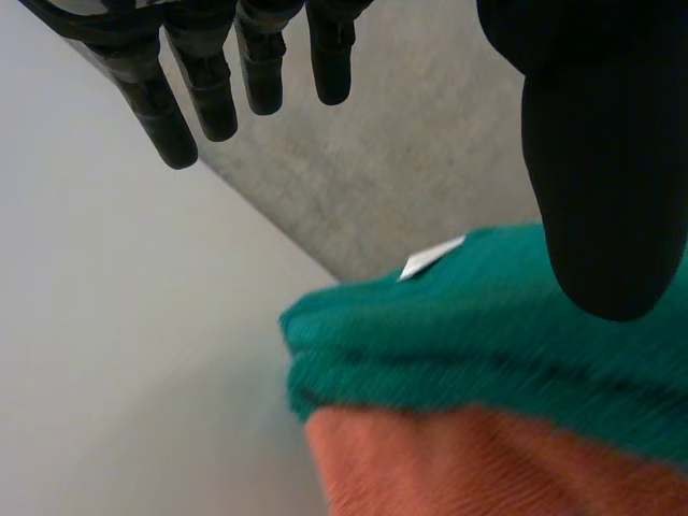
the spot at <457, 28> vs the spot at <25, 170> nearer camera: the spot at <25, 170>
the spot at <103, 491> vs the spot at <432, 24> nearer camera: the spot at <103, 491>
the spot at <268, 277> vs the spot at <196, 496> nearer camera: the spot at <196, 496>
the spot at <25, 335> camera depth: 12 in
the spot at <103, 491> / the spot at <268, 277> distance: 10 in
